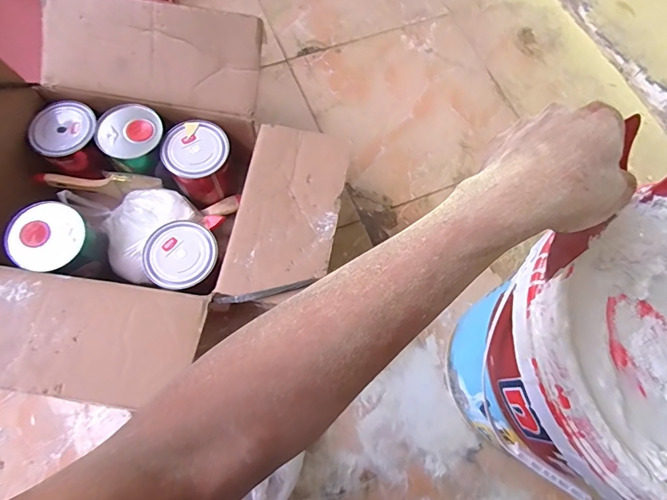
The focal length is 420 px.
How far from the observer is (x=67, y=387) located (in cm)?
50.2

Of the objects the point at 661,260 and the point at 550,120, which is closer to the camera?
the point at 550,120

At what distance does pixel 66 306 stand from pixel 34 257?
9.9cm

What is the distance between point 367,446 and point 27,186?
68.2 centimetres

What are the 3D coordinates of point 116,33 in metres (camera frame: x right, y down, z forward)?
(-0.333, -0.332, 0.639)

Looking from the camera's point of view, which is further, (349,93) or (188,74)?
(349,93)

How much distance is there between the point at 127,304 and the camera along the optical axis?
54.6 centimetres

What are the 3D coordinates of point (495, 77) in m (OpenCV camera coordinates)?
(0.354, -0.377, 0.910)

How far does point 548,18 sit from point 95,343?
113.8cm

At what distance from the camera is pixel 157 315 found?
0.538m

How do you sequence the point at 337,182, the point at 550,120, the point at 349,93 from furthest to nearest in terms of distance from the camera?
the point at 349,93 > the point at 337,182 > the point at 550,120

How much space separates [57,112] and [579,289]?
779 millimetres

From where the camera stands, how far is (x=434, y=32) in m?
0.948

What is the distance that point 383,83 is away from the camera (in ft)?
2.922

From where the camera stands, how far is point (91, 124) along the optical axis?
0.686m

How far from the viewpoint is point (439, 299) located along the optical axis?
0.243 meters

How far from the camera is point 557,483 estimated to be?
470 mm

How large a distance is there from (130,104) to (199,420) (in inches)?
23.94

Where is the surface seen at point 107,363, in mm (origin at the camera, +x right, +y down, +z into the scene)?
(-280, 141, 518)

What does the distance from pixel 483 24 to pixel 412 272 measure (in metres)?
0.946

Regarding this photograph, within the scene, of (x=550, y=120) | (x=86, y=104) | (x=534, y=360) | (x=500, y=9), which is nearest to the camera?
(x=550, y=120)

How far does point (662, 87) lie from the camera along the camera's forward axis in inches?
33.54

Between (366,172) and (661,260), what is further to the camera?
(366,172)
